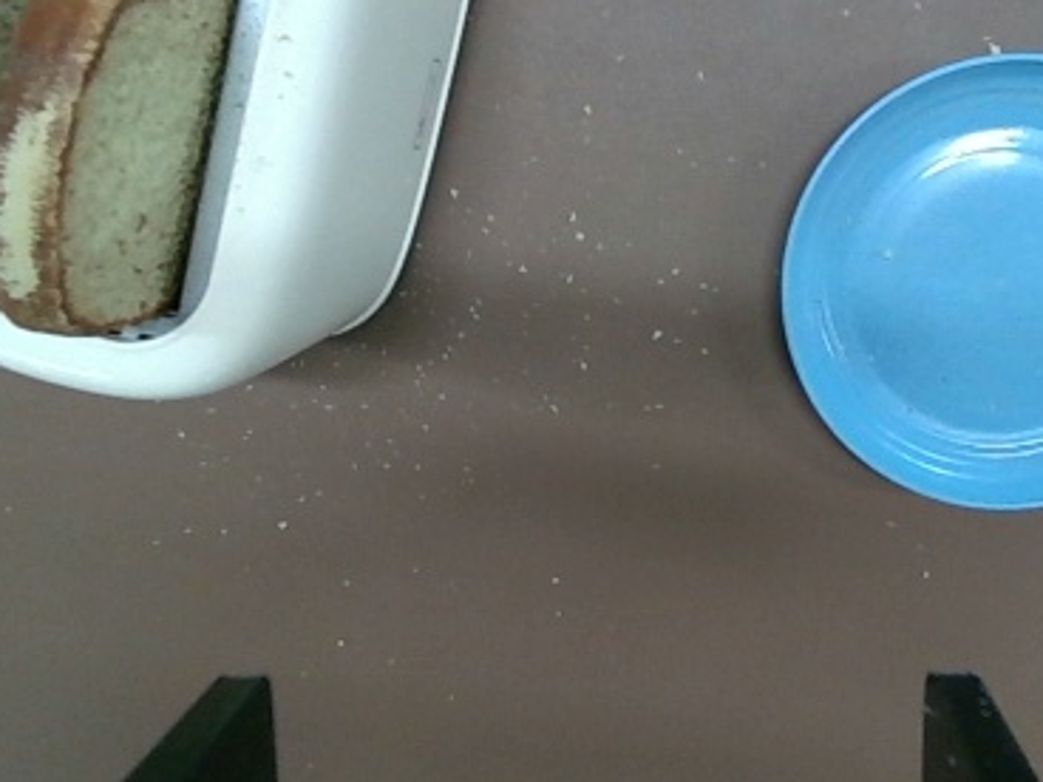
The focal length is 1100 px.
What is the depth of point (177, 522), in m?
0.516
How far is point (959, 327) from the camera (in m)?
0.490
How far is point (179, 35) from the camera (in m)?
0.301
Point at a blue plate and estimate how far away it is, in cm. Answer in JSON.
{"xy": [1018, 256], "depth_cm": 48.5}
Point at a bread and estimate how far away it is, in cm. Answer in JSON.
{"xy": [111, 86], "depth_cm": 27.2}
